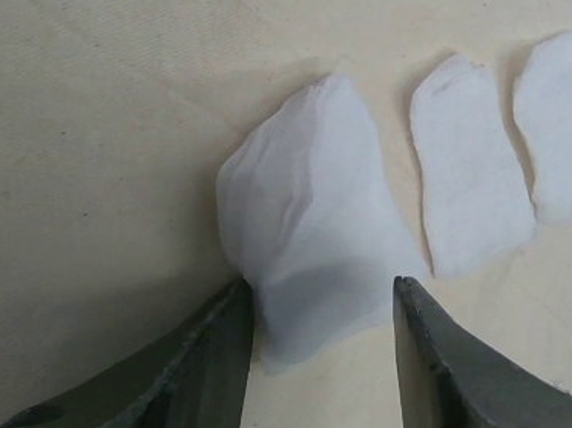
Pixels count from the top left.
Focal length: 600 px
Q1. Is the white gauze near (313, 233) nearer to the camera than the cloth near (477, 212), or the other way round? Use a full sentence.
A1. Of the cloth near (477, 212) and the white gauze near (313, 233), the camera is closer to the white gauze.

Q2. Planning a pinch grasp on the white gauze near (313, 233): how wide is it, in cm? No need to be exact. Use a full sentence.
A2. To grasp the white gauze near (313, 233), the gripper must open about 4 centimeters.

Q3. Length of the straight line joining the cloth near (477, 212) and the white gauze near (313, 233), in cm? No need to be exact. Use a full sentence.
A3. The segment joining the cloth near (477, 212) and the white gauze near (313, 233) has a length of 8 centimeters.

